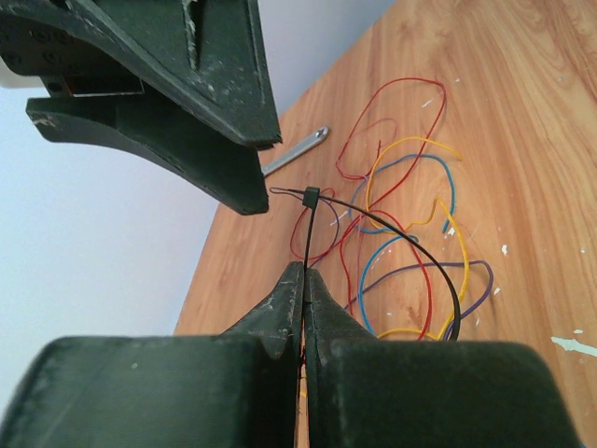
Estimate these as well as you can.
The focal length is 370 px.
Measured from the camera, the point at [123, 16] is 0.115 metres away.
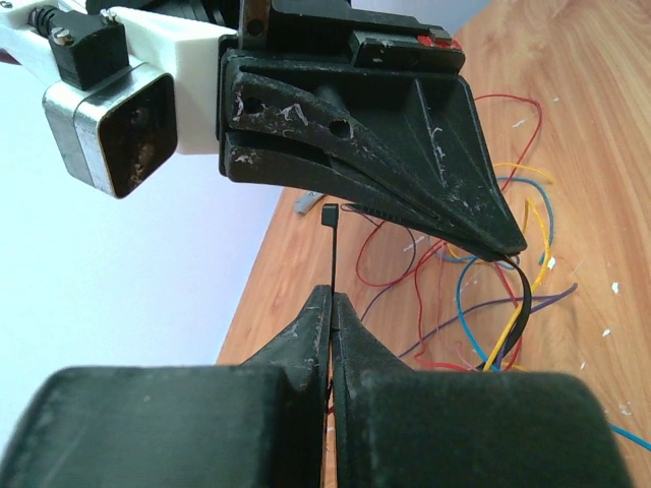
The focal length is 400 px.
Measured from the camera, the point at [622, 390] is 0.188 metres away.
